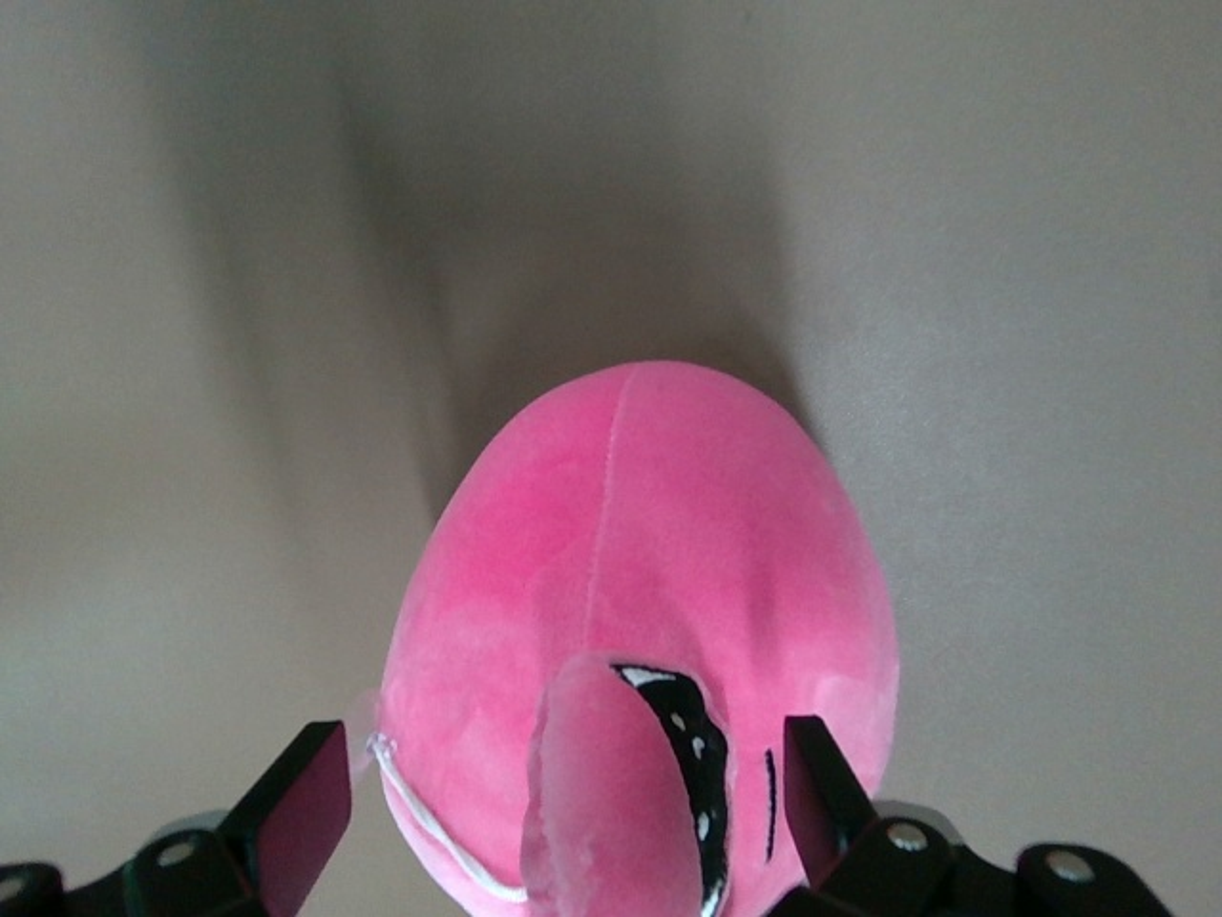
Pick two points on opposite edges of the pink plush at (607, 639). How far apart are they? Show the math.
True size ≈ 14.1 cm
Edges: (394, 639), (894, 639)
Apparent size = 894 - 394 = 500 px
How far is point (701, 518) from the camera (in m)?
0.184
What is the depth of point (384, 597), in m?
0.330
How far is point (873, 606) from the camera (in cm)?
20.8
